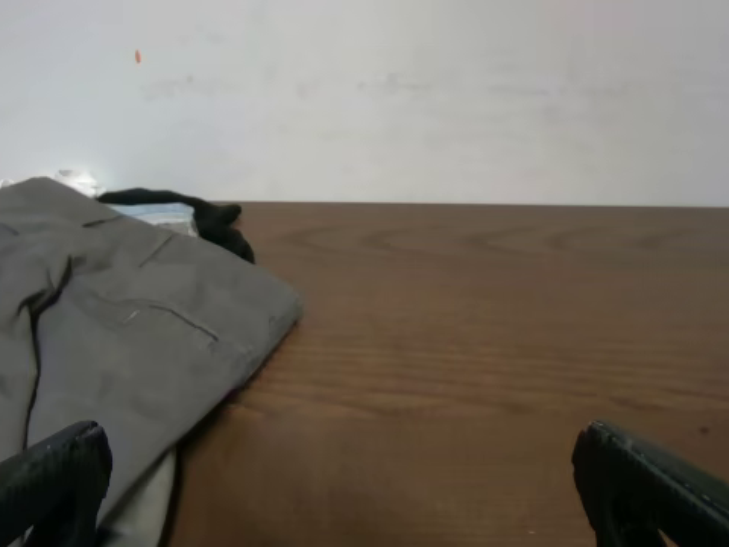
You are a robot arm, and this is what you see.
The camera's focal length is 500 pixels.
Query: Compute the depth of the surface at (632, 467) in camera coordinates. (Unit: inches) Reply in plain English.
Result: The distance between the lens and the surface at (632, 467) is 3.2 inches.
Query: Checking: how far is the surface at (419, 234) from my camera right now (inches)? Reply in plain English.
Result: Looking through the camera, the surface at (419, 234) is about 21.9 inches away.
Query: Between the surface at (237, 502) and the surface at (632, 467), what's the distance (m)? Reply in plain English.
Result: From the surface at (237, 502) to the surface at (632, 467) it is 0.236 meters.
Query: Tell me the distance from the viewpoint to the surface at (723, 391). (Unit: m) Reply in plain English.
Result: Relative to the camera, the surface at (723, 391) sits at a depth of 0.363 meters.
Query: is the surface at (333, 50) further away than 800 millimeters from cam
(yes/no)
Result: no
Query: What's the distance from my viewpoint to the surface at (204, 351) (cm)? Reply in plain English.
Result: Along the camera's viewing axis, the surface at (204, 351) is 31.2 centimeters out.
